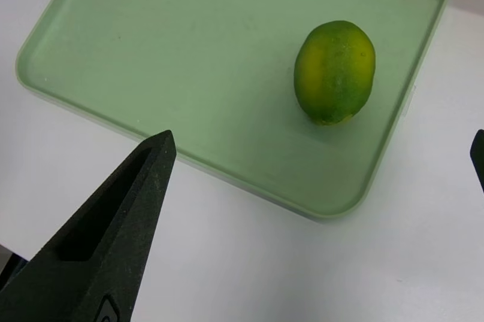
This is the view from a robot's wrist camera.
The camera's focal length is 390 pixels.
How wide is the green lime, for grasping purposes? -> Roughly 6 centimetres.
In three-dimensional space, how far apart are the green lime at (335, 72) and the pale green tray at (189, 43)? -> Roughly 17 centimetres.
Quick one: depth of the pale green tray? -> Roughly 38 centimetres.
